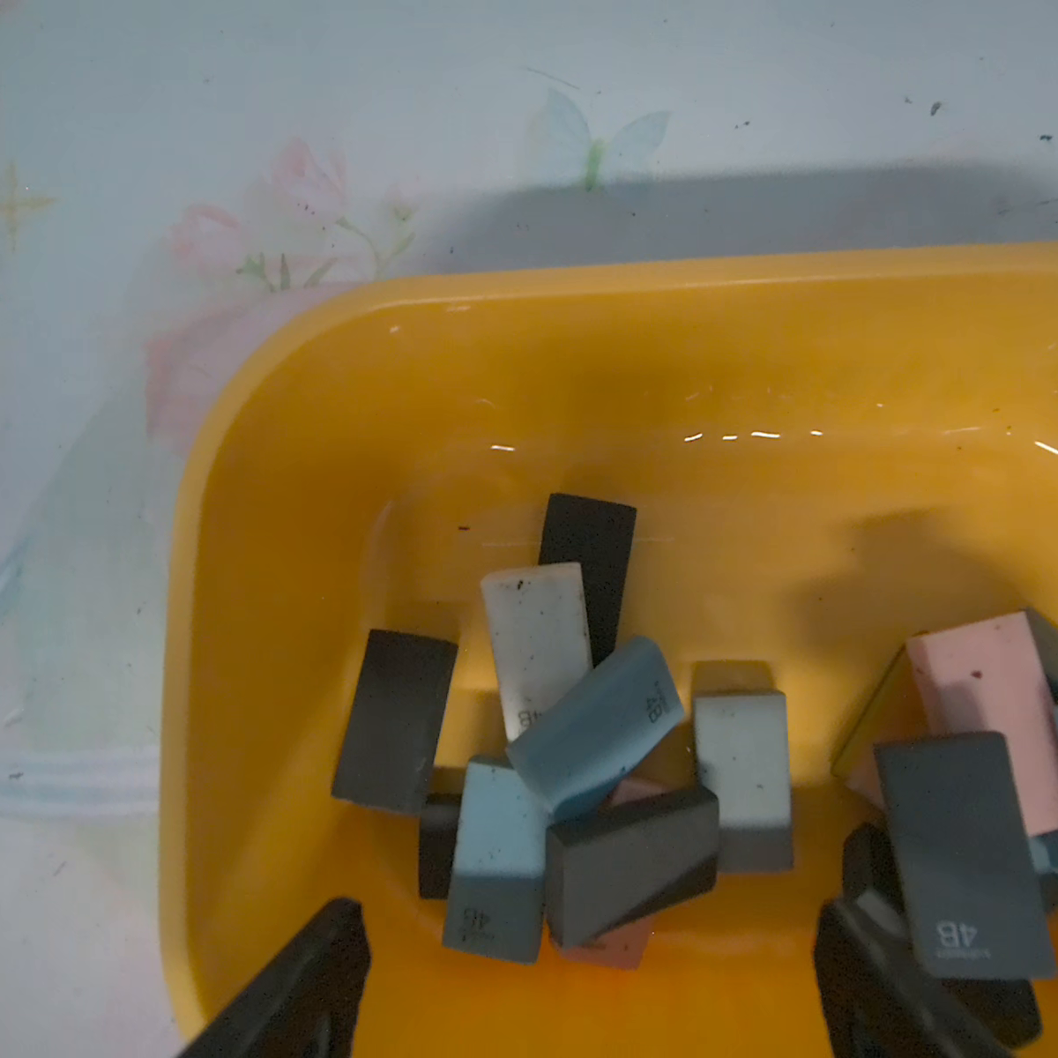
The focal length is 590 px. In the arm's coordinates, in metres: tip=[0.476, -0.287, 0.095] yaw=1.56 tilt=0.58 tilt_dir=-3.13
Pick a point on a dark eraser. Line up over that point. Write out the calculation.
Dark eraser: at (385, 765)
Going straight down, the gripper lands at: (601, 800)
Error right in the image ~ -0.057 m
Error up in the image ~ 0.005 m
Image right, in the arm's axes = (cos(yaw), sin(yaw)) = (cos(1.56), sin(1.56)) = (0.011, 1.000)
Image up, in the arm's axes = (-sin(yaw), cos(yaw)) = (-1.000, 0.011)
Move = error right * image right + error up * image up = -0.057 * (0.011, 1.000) + 0.005 * (-1.000, 0.011) = (-0.006, -0.057) m
Goal = tip + move = (0.476, -0.287) + (-0.006, -0.057) = (0.470, -0.344) m
Distance to move = sqrt((-0.006)**2 + (-0.057)**2) = 0.057 m
Lined up before the move (within 0.02 m)? 0.057 >= 0.02, so no
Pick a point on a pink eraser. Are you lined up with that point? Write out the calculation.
Pink eraser: at (979, 674)
Going straight down, the gripper lands at: (601, 800)
Error right in the image ~ 0.087 m
Error up in the image ~ 0.029 m
Image right, in the arm's axes = (cos(yaw), sin(yaw)) = (cos(1.56), sin(1.56)) = (0.011, 1.000)
Image up, in the arm's axes = (-sin(yaw), cos(yaw)) = (-1.000, 0.011)
Move = error right * image right + error up * image up = 0.087 * (0.011, 1.000) + 0.029 * (-1.000, 0.011) = (-0.028, 0.087) m
Goal = tip + move = (0.476, -0.287) + (-0.028, 0.087) = (0.448, -0.200) m
Distance to move = sqrt((-0.028)**2 + 0.087**2) = 0.091 m
Lined up (within 0.02 m)? 0.091 >= 0.02, so no
